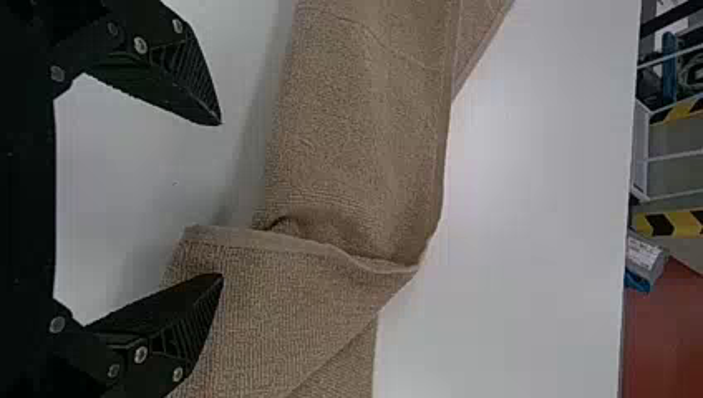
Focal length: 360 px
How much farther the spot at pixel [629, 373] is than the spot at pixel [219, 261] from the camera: 1.497 m.
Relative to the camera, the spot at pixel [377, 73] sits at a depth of 0.271 m.
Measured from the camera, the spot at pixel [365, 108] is 0.254 m away.
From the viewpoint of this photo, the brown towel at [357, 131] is 0.248 m away.
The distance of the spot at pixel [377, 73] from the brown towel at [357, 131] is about 0.055 m.
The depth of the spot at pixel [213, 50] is 0.237 m.
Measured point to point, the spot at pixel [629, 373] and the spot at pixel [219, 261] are 2.178 m apart.
